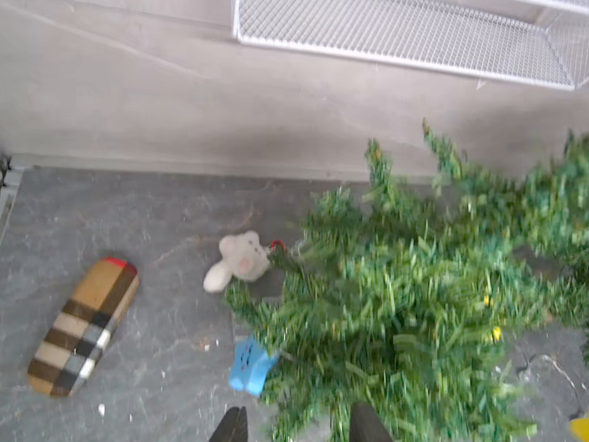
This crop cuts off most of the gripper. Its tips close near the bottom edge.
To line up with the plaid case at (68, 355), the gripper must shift left.
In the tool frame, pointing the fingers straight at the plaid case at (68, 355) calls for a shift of 10 in to the left and 8 in down.
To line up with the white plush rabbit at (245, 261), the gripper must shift left.
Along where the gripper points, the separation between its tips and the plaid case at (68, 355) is 9 in.
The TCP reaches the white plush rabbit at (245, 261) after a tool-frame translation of 3 in to the left, 6 in down and 13 in forward.
